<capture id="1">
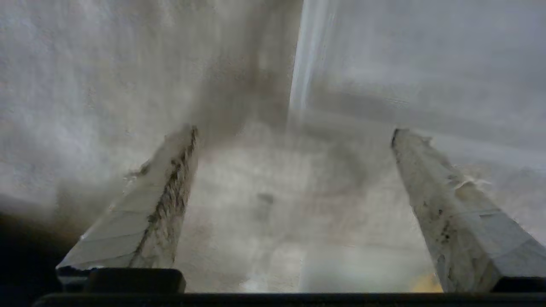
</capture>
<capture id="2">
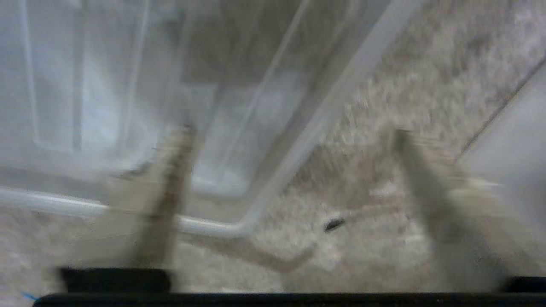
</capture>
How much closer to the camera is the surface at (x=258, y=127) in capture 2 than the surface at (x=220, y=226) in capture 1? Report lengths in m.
0.098 meters
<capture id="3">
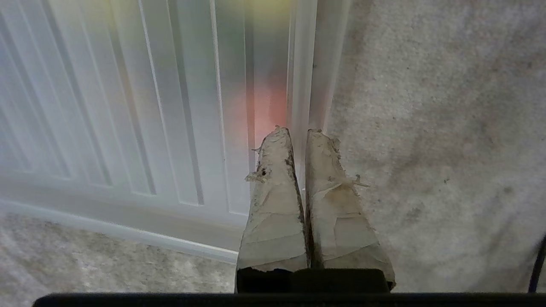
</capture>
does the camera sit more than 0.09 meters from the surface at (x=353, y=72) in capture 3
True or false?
True
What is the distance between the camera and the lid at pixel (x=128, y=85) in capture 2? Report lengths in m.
0.114 meters
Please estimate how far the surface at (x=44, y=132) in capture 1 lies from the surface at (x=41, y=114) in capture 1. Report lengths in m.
0.019 meters
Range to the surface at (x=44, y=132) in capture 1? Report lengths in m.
0.185 meters
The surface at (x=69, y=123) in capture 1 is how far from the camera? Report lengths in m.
0.174 meters
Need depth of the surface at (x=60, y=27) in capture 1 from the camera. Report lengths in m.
0.126 meters
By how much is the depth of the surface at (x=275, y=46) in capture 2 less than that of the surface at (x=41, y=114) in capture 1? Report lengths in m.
0.062 meters
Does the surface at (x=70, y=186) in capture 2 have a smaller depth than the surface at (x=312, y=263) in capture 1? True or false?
True
